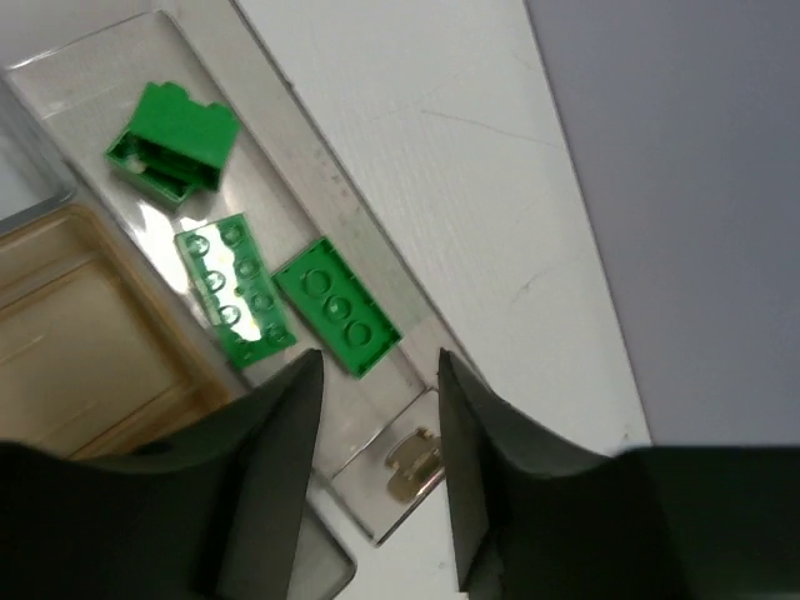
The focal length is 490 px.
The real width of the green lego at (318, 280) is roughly three centimetres.
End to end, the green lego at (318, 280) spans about six centimetres.
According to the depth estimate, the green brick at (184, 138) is sixteen centimetres from the camera.
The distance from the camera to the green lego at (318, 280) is twenty-three centimetres.
